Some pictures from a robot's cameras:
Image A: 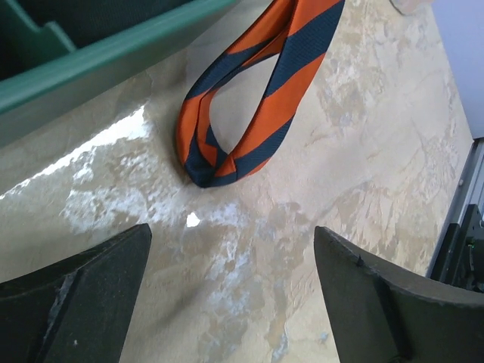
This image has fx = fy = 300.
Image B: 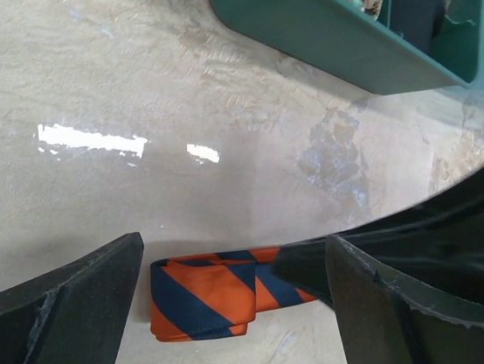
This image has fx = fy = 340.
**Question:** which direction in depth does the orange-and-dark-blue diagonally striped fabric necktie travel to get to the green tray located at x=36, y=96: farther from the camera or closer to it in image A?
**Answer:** closer

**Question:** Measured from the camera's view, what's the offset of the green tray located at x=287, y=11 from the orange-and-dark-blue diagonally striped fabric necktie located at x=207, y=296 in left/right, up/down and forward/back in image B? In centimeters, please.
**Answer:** 4.5 right, 16.3 up, 0.6 forward

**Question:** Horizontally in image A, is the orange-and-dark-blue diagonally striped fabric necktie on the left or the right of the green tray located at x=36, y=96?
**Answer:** right

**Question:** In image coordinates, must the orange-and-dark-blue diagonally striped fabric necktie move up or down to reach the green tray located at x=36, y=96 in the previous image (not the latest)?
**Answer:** down

